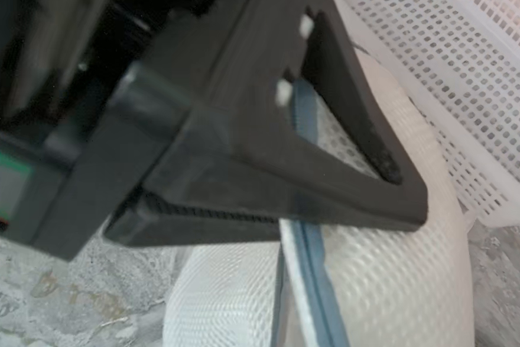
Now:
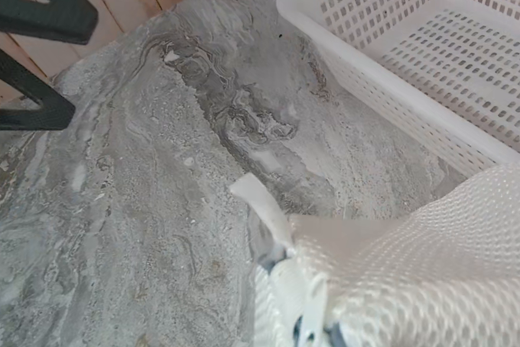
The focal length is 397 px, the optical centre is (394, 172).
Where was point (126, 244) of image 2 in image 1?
hidden
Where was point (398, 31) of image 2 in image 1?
out of view
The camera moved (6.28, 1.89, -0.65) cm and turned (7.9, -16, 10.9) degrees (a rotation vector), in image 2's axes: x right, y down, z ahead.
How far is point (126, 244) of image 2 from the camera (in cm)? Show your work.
Match in image 1: hidden, so can't triangulate
Depth ~ 35.7 cm
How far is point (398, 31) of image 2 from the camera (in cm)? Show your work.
Match in image 1: out of view, so can't triangulate
Depth ~ 48.0 cm
